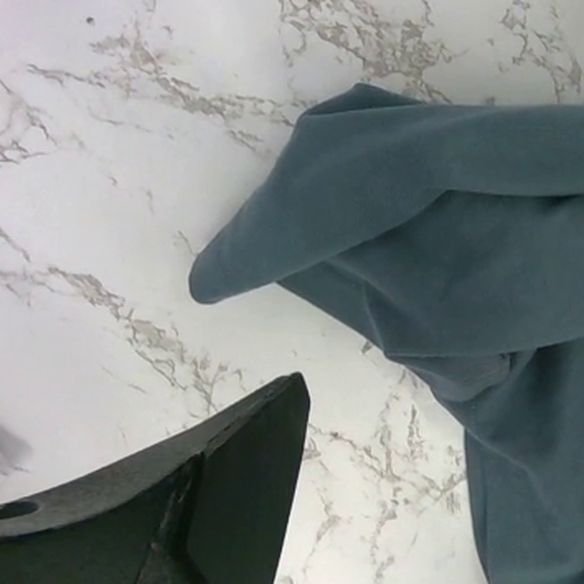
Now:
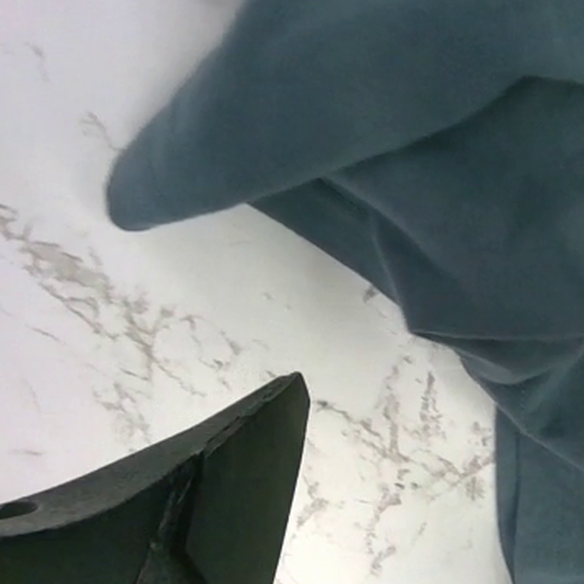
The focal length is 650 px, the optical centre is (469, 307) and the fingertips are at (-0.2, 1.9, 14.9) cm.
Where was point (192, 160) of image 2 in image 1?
[247, 252]
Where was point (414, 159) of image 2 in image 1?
[383, 245]
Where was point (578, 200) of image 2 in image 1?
[488, 263]
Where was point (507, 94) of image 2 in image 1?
[437, 202]
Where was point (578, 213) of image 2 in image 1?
[489, 272]
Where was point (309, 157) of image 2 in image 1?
[318, 247]
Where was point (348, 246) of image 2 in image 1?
[348, 311]
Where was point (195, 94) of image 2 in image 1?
[250, 211]
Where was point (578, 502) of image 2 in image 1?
[530, 504]
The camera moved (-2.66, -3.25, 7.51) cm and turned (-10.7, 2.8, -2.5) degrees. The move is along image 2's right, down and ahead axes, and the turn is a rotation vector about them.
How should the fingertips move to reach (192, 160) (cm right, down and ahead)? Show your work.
Same point in image 1: (247, 252)
Lens distortion: small
Corrected for the turn = (247, 252) rotated by (10.7, -2.8, 2.5) degrees = (208, 113)
Parallax in y = 113 - 160 = -47 px
Pixels from centre = 113 - 307 = -194 px
Depth = (focal length · move down - pixels from centre · move ahead) / parallax = (650 · (-3.25) - (-194) · 7.51) / (-47) = (-2112.5 - (-1456.94)) / (-47) = -655.56 / (-47) = 13.9 cm
Right of the camera = (x - centre x) · depth / focal length = (192 - 469) · 13.9 / 650 = -5.9 cm
Down from the camera = (y - centre y) · depth / focal length = (160 - 307) · 13.9 / 650 = -3.1 cm
Offset = (right, down, depth) - fingertips = (-5.9, -3.1, 13.9) - (-0.2, 1.9, 14.9) = (-5.7, -5.0, -1.0) cm
Between the fingers? no
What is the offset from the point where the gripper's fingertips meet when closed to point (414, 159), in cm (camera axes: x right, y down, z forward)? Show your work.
Same point in image 1: (383, 245)
Lens distortion: small
Corrected for the turn = (383, 245) rotated by (10.7, -2.8, 2.5) degrees = (352, 113)
Parallax in x = 352 - 414 = -62 px
Pixels from centre = 352 - 469 = -117 px
Depth = (focal length · move right - pixels from centre · move ahead) / parallax = (650 · (-2.66) - (-117) · 7.51) / (-62) = (-1729 - (-878.67)) / (-62) = -850.33 / (-62) = 13.7 cm
Right of the camera = (x - centre x) · depth / focal length = (414 - 469) · 13.7 / 650 = -1.2 cm
Down from the camera = (y - centre y) · depth / focal length = (159 - 307) · 13.7 / 650 = -3.1 cm
Offset = (right, down, depth) - fingertips = (-1.2, -3.1, 13.7) - (-0.2, 1.9, 14.9) = (-1.0, -5.0, -1.2) cm
Between the fingers? no
